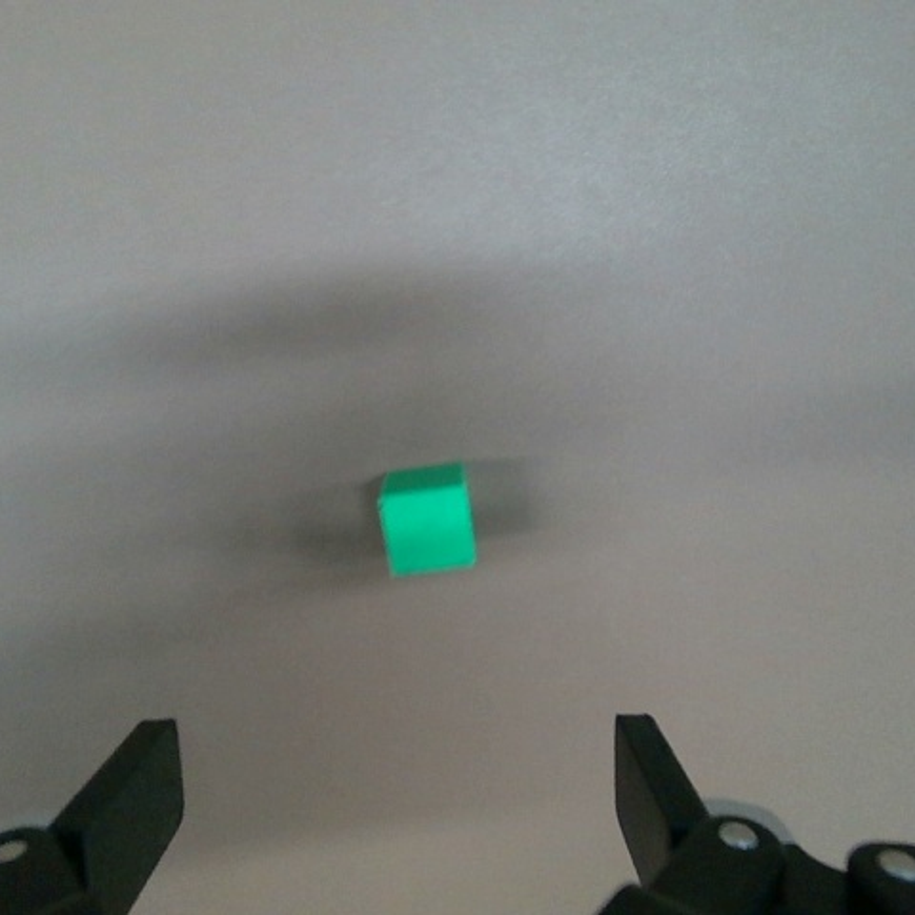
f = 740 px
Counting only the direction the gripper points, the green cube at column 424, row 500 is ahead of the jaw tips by 5.4 inches.
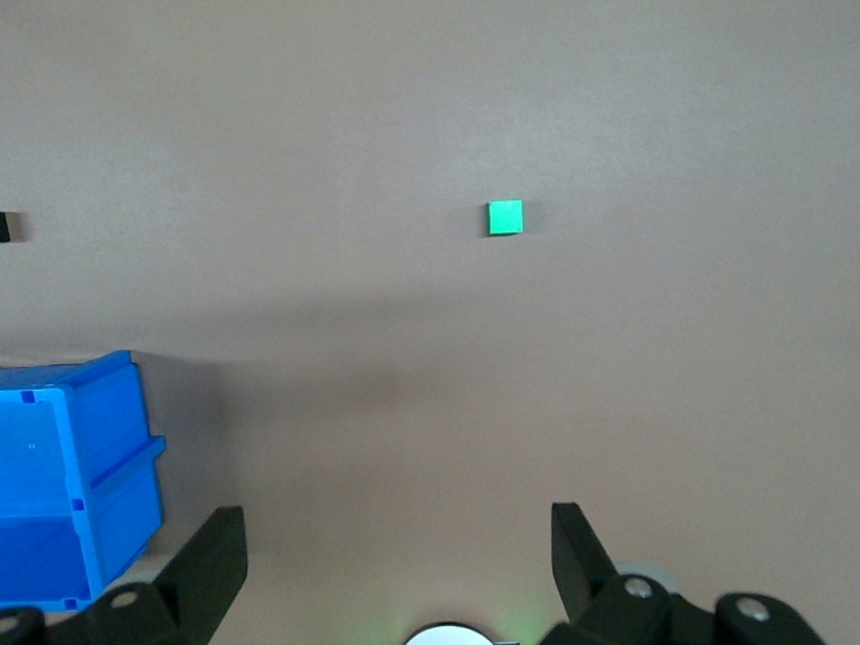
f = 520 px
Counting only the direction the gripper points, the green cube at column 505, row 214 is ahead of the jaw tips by 16.1 inches.
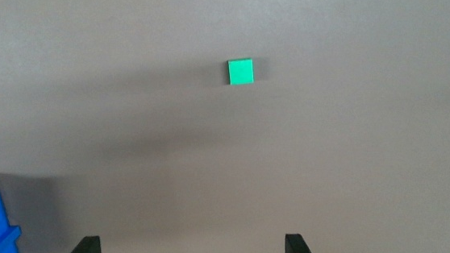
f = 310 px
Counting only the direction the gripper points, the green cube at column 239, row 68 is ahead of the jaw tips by 12.4 inches.
